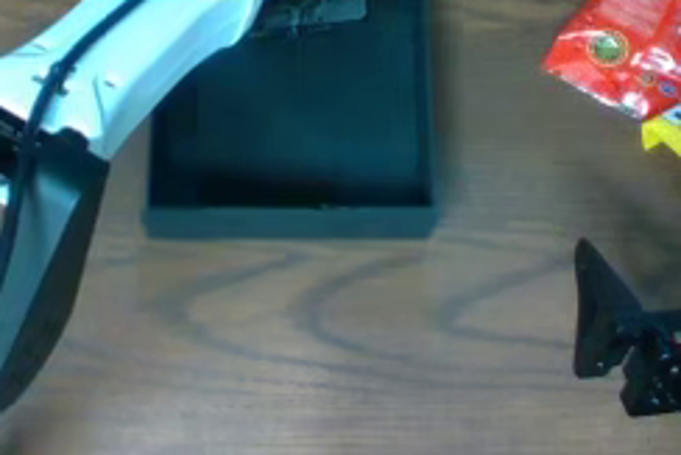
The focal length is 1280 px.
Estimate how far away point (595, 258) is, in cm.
74.8
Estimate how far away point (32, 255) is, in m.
0.487
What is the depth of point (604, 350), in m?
0.707
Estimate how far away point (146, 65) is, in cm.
55.3
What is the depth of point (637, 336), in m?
0.704
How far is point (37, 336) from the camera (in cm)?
52.5
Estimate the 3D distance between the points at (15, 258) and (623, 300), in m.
0.368
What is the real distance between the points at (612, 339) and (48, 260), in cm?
35.2
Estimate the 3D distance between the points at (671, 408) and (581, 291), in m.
0.082
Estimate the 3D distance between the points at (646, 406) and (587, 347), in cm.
4.5
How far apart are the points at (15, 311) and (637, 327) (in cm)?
36.3
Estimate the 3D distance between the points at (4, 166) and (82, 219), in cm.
4.7
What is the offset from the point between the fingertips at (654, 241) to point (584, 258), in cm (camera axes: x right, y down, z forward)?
-4.8, 0.7, -2.3
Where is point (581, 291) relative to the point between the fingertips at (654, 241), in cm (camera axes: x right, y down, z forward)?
-5.0, 2.7, -2.4
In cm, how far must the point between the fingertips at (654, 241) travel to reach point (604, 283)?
7.8
